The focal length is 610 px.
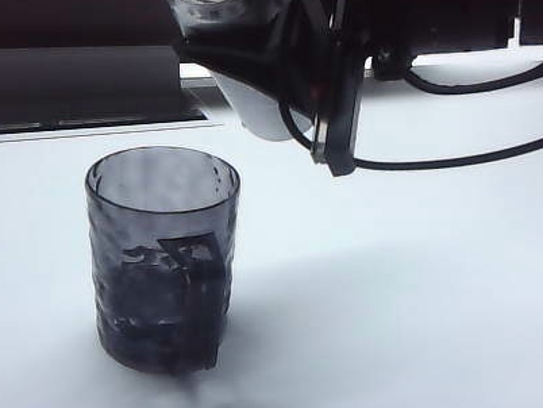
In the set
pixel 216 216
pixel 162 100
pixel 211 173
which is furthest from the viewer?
pixel 162 100

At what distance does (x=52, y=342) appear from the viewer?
1.085ft

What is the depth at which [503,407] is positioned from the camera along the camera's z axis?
0.32 m

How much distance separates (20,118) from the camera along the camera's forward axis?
1.956 feet

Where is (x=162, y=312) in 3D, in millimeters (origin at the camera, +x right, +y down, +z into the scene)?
(-54, 54, 300)

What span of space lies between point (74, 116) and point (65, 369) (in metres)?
0.36

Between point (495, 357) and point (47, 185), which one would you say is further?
point (47, 185)

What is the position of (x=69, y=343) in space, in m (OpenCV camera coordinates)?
(-0.110, 0.076, 0.331)

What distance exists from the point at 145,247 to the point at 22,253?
161 mm

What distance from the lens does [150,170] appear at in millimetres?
339

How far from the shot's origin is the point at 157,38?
686mm

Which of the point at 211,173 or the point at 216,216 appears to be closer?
the point at 216,216

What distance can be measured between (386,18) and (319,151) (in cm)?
6.1

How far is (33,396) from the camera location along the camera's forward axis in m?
0.30

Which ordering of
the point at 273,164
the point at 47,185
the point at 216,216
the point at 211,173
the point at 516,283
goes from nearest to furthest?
the point at 216,216, the point at 211,173, the point at 516,283, the point at 47,185, the point at 273,164

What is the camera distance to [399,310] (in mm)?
388

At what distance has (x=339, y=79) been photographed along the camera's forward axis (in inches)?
10.15

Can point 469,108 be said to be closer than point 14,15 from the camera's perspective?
No

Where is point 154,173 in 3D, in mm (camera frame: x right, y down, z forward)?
(-65, -17, 340)

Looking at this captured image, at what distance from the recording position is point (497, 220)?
508 mm

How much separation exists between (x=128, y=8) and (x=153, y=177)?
0.38 metres

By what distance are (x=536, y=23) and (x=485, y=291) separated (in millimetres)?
217

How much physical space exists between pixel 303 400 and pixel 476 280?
0.581ft
